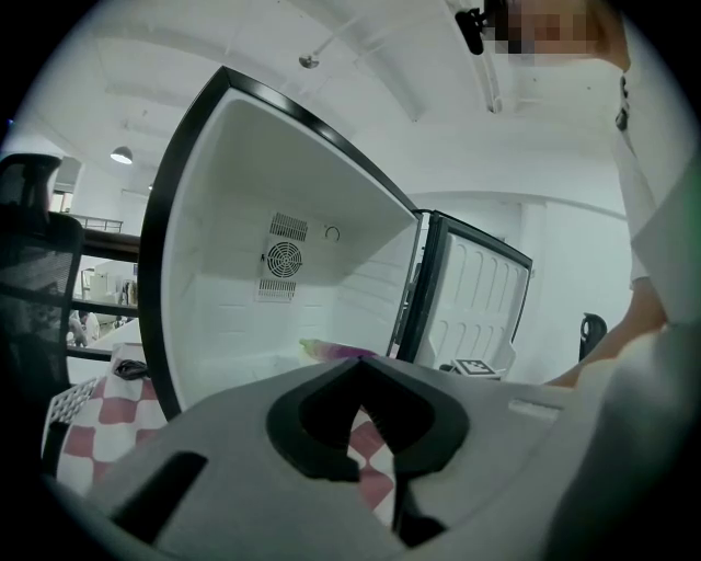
The estimated depth of the spot at pixel (311, 225) from the camera is 39.0 centimetres.
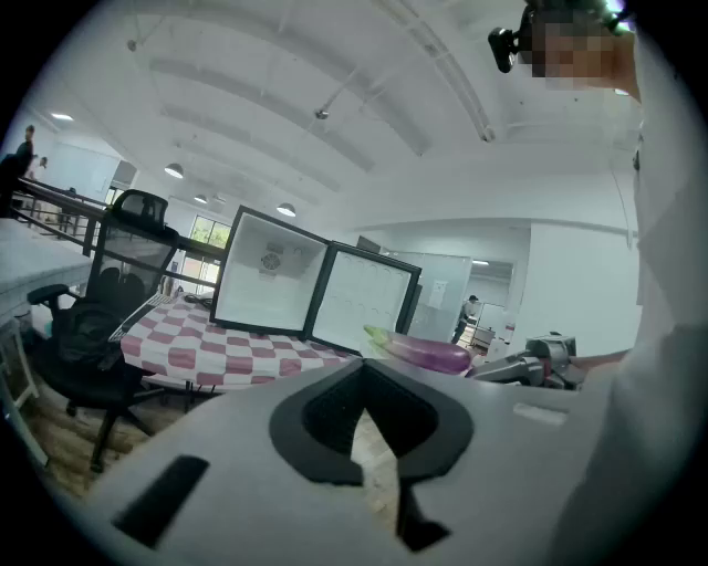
The estimated depth of the spot at pixel (372, 155) from the camera is 301.1 centimetres.
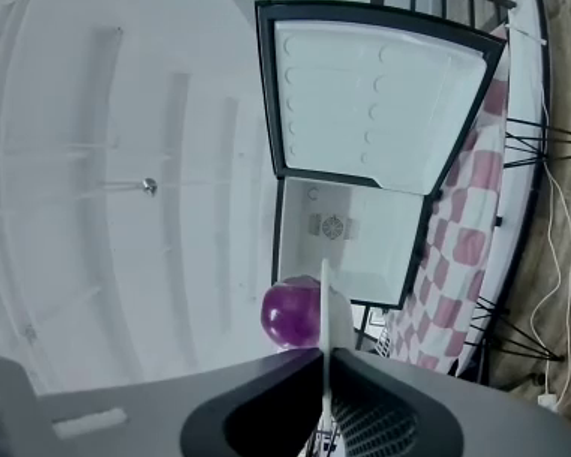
The estimated depth of the eggplant at (292, 313) from the camera is 11.6 centimetres.
